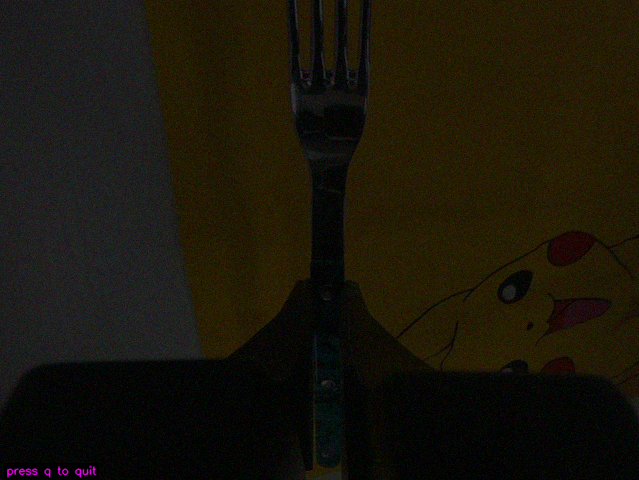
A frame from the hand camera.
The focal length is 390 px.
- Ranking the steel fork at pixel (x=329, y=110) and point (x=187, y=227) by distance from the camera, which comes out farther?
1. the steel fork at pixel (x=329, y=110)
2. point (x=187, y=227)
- 2
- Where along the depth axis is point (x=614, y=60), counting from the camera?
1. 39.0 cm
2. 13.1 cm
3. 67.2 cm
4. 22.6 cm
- 4
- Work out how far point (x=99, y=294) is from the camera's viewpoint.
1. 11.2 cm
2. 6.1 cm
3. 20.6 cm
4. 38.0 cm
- 3
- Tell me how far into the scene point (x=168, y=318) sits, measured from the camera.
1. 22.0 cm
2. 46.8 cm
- 1
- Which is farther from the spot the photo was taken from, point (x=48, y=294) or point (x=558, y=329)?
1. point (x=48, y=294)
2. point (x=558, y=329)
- 2
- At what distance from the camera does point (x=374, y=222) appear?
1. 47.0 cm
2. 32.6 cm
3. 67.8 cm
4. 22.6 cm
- 4
